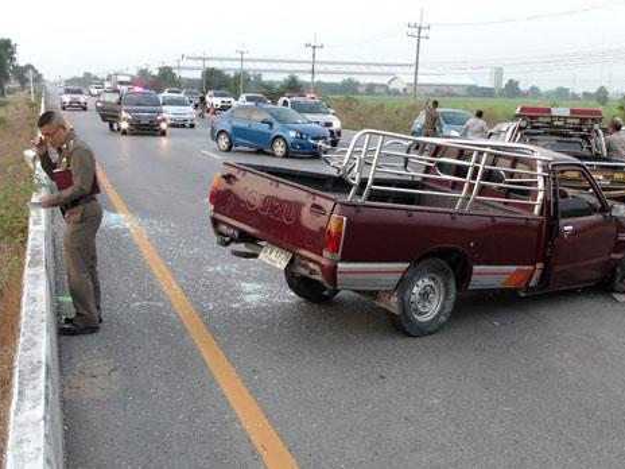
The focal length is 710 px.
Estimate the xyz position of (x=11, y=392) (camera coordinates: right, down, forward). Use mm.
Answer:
(-1637, 862, 3977)

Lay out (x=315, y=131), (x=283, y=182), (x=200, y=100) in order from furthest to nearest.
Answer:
(x=200, y=100)
(x=315, y=131)
(x=283, y=182)

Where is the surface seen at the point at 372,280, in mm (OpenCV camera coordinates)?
(441, 342, 5222)

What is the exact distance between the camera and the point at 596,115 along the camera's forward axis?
447 inches

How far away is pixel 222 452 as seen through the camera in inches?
151

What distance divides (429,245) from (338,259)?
79 cm

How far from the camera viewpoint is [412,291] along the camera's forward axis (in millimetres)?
5520

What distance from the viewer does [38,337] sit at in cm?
439

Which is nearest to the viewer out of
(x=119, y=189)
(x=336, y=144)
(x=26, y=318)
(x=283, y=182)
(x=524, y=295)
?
(x=26, y=318)

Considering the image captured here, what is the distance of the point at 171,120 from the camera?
33.4 metres

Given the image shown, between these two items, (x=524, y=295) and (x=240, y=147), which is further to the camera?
(x=240, y=147)

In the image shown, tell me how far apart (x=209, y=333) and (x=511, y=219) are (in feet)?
8.68

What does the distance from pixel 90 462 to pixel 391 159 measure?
16659mm

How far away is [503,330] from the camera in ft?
19.5

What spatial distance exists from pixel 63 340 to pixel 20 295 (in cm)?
63

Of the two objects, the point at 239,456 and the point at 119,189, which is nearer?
the point at 239,456

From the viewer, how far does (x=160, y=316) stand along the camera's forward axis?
19.7ft

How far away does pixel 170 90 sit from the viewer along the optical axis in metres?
60.9

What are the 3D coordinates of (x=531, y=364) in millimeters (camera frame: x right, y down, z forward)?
(1614, 959, 5177)

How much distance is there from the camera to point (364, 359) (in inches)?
205

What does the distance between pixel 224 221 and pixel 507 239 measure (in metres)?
2.39

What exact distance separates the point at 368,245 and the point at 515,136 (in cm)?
755

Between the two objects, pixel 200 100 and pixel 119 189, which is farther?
pixel 200 100
